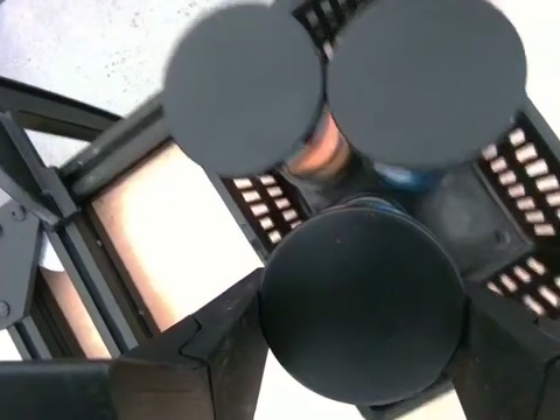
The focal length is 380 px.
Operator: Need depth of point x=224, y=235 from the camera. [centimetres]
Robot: 21
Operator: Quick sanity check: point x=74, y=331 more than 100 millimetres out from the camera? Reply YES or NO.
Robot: YES
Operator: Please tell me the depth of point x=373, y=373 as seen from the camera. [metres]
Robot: 0.08
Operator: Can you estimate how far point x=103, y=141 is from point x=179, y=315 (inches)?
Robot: 4
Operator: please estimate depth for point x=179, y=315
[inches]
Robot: 9
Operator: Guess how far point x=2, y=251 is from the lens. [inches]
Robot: 9
